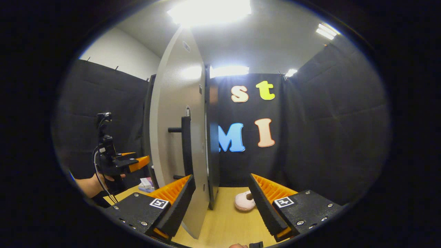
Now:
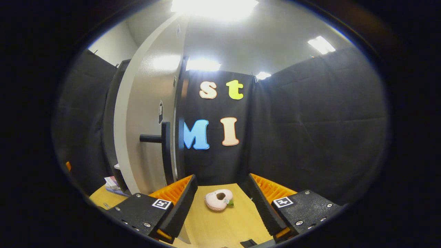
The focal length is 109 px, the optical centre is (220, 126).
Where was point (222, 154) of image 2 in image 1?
[258, 155]
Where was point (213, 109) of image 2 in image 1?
[246, 112]
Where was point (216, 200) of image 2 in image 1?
[244, 200]
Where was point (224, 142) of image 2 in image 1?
[259, 144]
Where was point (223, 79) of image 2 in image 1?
[252, 81]
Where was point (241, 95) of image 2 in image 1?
[272, 95]
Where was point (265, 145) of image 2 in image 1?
[300, 145]
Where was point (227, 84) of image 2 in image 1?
[257, 85]
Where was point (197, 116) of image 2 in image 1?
[231, 120]
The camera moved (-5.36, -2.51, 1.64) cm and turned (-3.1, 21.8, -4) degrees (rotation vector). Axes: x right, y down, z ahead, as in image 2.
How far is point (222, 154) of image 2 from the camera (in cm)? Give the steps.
Match in image 1: (258, 155)
Lens distortion: too large to triangulate
Depth by eye ≈ 89.8 cm
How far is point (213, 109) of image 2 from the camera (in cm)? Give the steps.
Match in image 1: (246, 112)
Lens distortion: small
Corrected for the turn = (246, 112) rotated by (3.1, -21.8, 4) degrees = (205, 107)
Shift in x = 205 - 213 = -8 px, too small to triangulate
Depth by eye ≈ 95.3 cm
